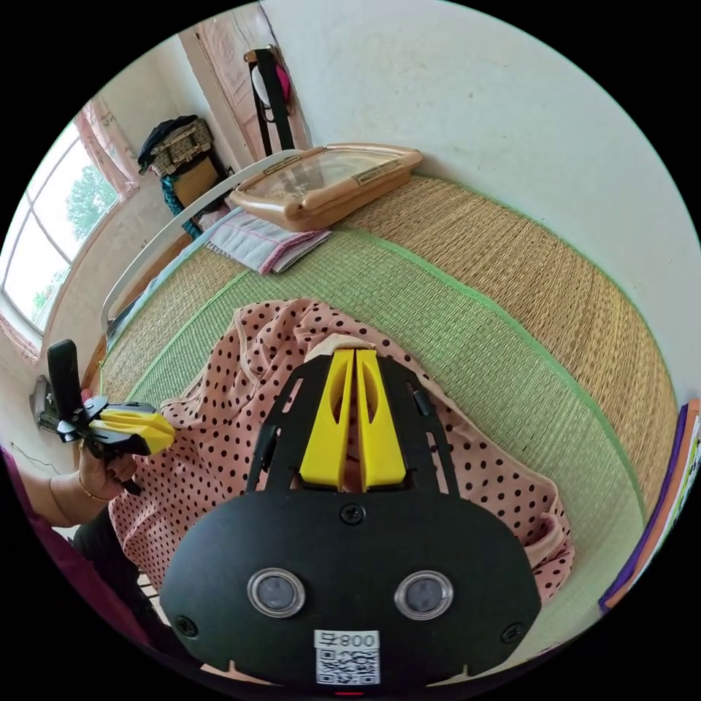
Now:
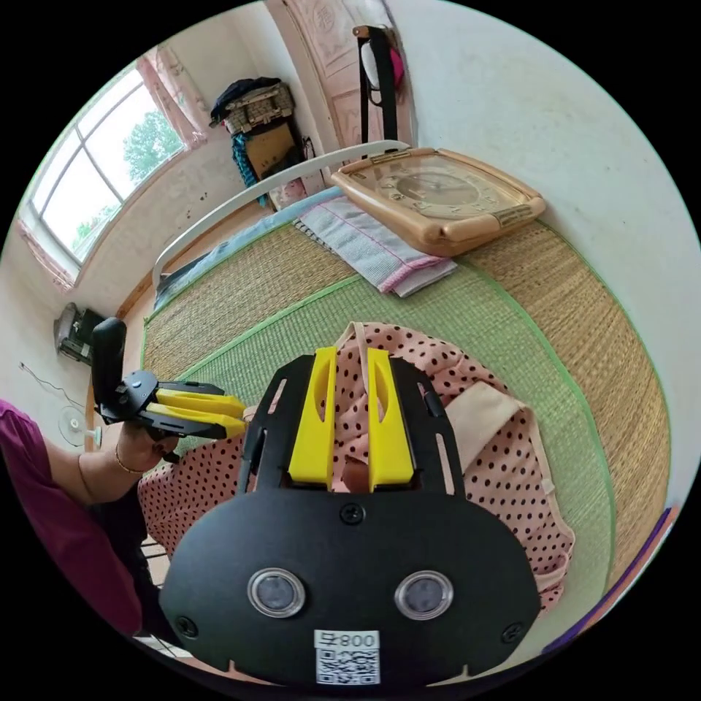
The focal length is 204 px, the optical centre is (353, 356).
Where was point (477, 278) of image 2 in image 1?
[350, 236]
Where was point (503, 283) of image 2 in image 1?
[378, 232]
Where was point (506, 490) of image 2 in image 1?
hidden
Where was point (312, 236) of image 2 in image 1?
[217, 250]
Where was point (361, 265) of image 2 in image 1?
[247, 258]
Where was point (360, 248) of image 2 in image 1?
[247, 246]
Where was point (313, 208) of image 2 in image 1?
[219, 228]
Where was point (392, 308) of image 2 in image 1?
[273, 284]
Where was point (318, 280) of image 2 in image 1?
[220, 283]
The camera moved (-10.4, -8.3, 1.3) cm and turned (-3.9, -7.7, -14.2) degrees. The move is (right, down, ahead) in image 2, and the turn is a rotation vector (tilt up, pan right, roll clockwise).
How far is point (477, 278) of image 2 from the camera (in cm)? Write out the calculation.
In image 1: (350, 236)
Lens distortion: too large to triangulate
Depth by eye ≈ 26.3 cm
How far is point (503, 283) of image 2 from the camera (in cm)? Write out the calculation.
In image 1: (378, 232)
Lens distortion: too large to triangulate
Depth by eye ≈ 25.1 cm
